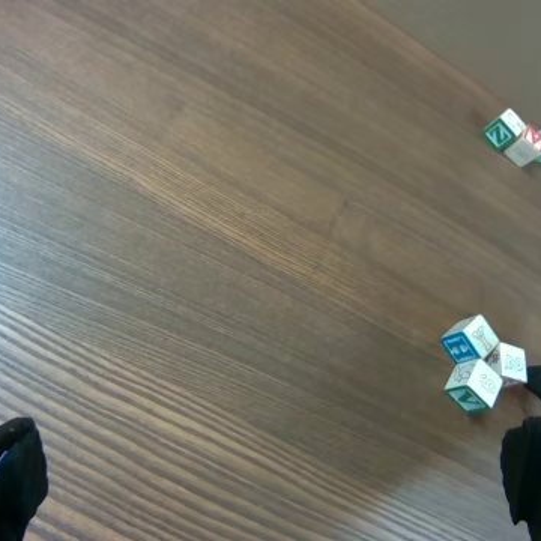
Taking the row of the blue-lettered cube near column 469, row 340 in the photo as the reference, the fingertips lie below it.
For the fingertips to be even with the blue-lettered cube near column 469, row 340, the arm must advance 27cm.
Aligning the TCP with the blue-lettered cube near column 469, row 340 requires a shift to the right.
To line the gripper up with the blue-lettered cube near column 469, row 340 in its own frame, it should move 16cm right and 16cm down.
